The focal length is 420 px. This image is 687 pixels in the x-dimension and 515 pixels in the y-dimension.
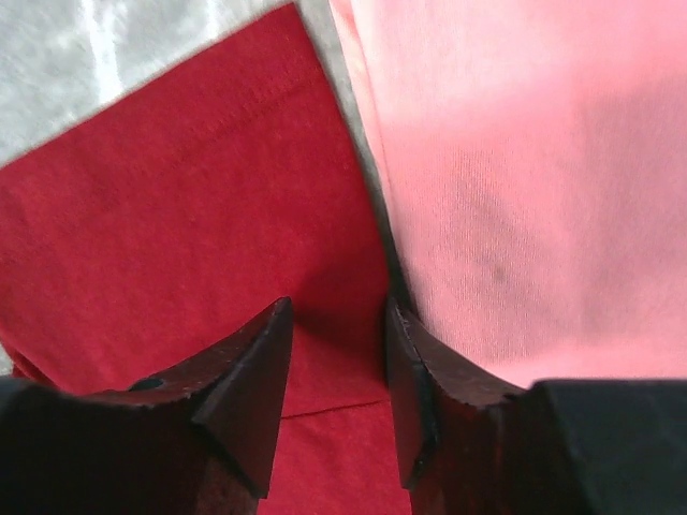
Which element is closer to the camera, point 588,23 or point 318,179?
point 588,23

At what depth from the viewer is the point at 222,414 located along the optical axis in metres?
0.073

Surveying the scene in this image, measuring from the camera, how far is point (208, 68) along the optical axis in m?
0.137

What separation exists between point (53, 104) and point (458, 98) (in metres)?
0.143

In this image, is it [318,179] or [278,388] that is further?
[318,179]

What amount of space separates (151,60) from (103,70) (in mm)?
19

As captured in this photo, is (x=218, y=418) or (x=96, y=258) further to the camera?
(x=96, y=258)

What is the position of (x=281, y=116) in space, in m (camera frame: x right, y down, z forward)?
(-0.023, -0.046, 0.139)

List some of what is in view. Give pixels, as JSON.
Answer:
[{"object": "salmon-pink t-shirt", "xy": [515, 193]}]

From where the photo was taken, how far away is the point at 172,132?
0.147m

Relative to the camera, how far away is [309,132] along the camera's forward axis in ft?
0.459

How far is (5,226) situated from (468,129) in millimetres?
185

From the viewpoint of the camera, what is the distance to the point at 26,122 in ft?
0.512

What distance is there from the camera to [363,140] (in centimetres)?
13.9

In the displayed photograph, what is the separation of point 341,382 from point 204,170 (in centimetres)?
9.9

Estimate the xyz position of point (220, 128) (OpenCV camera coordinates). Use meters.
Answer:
(-0.045, -0.044, 0.144)

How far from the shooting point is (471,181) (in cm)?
12.3

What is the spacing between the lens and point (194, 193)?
0.505 ft
